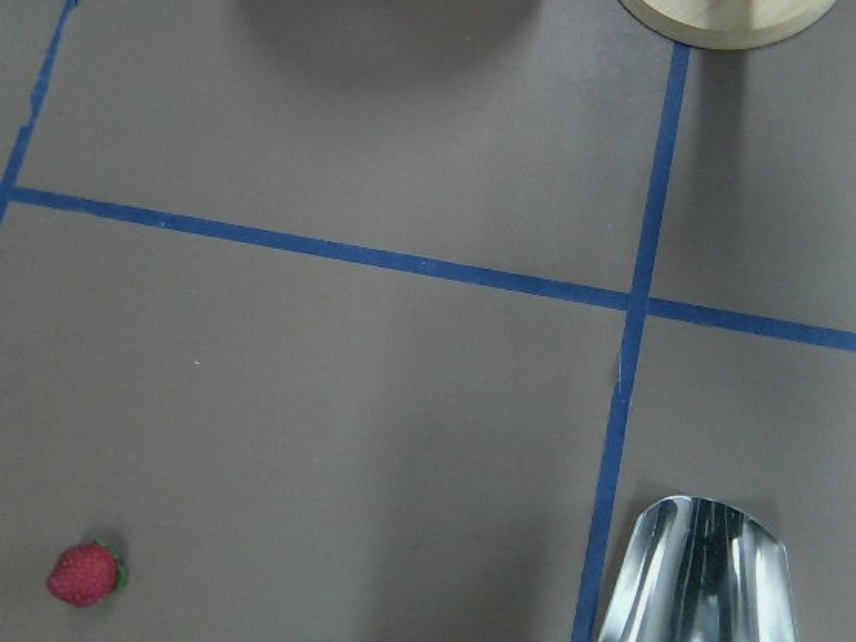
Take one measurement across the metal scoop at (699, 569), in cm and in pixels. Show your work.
Real size ≈ 8.1 cm
Endpoints: (621, 569), (787, 569)
Size in the image = 787 − 621 = 166 px
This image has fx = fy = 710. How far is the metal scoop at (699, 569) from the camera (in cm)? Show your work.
Depth = focal length × real size / size in the image = 710 × 8.1 / 166 = 34.6 cm
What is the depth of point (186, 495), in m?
0.397
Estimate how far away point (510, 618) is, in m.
0.366
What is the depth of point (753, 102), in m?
0.409
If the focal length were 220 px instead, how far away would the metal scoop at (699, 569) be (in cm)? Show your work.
Depth = focal length × real size / size in the image = 220 × 8.1 / 166 = 10.7 cm
